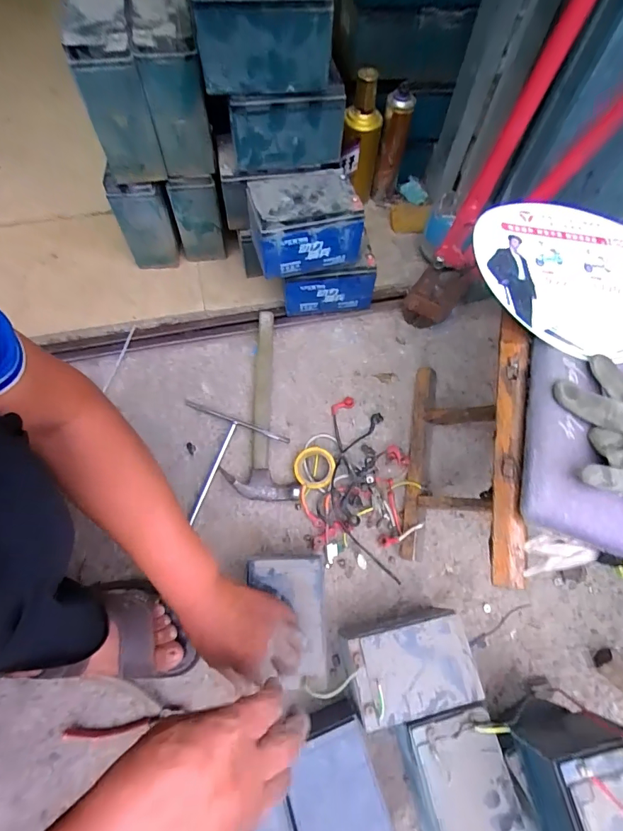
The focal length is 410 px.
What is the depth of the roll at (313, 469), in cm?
64.0
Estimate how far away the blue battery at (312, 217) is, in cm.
62.1
